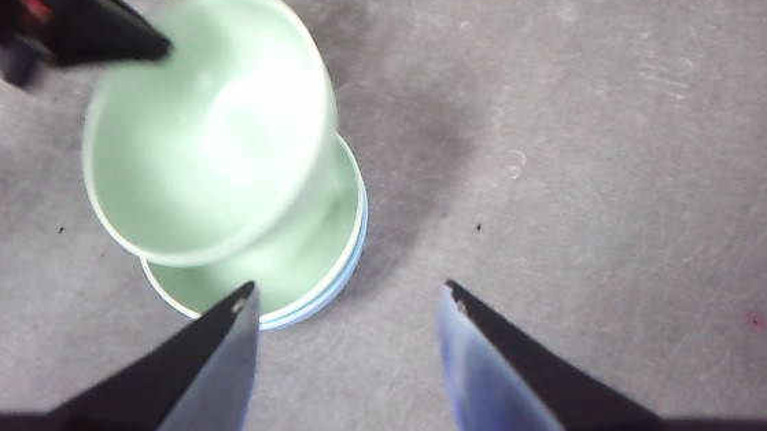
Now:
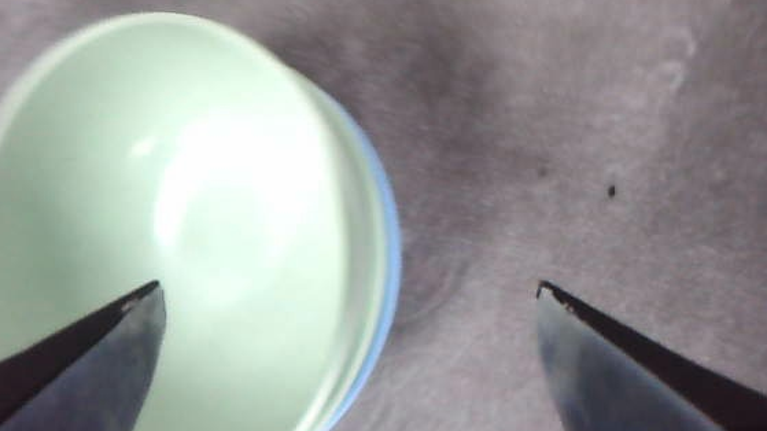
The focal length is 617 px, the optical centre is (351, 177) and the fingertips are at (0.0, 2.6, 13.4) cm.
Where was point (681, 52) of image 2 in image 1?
[518, 162]
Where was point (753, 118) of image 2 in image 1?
[552, 196]
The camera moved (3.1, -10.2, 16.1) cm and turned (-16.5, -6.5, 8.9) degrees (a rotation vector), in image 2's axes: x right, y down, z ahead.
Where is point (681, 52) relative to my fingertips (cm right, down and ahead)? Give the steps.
In image 1: (518, 162)
Lens distortion: small
Corrected for the turn = (518, 162) rotated by (16.5, 6.5, -8.9) degrees = (589, -61)
Disparity in y = -61 - 52 = -113 px
Pixels from centre = -61 - 177 = -238 px
Depth = (focal length * move down - pixels from centre * move ahead) / disparity = (617 * (-10.2) - (-238) * 16.1) / (-113) = (-6293.4 - (-3831.8)) / (-113) = -2461.6 / (-113) = 21.8 cm
Right of the camera = (x - centre x) * depth / focal length = (681 - 351) * 21.8 / 617 = 11.7 cm
Down from the camera = (y - centre y) * depth / focal length = (52 - 177) * 21.8 / 617 = -4.4 cm
Offset = (right, down, depth) - fingertips = (11.7, -4.4, 21.8) - (0.0, 2.6, 13.4) = (11.7, -7.0, 8.4) cm
Between the fingers? no
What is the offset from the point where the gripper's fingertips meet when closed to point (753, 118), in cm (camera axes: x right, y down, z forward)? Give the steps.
In image 1: (552, 196)
Lens distortion: small
Corrected for the turn = (552, 196) rotated by (16.5, 6.5, -8.9) degrees = (629, -29)
Disparity in y = -29 - 118 = -147 px
Pixels from centre = -29 - 177 = -206 px
Depth = (focal length * move down - pixels from centre * move ahead) / disparity = (617 * (-10.2) - (-206) * 16.1) / (-147) = (-6293.4 - (-3316.6)) / (-147) = -2976.8 / (-147) = 20.3 cm
Right of the camera = (x - centre x) * depth / focal length = (753 - 351) * 20.3 / 617 = 13.2 cm
Down from the camera = (y - centre y) * depth / focal length = (118 - 177) * 20.3 / 617 = -1.9 cm
Offset = (right, down, depth) - fingertips = (13.2, -1.9, 20.3) - (0.0, 2.6, 13.4) = (13.2, -4.5, 6.9) cm
Between the fingers? no
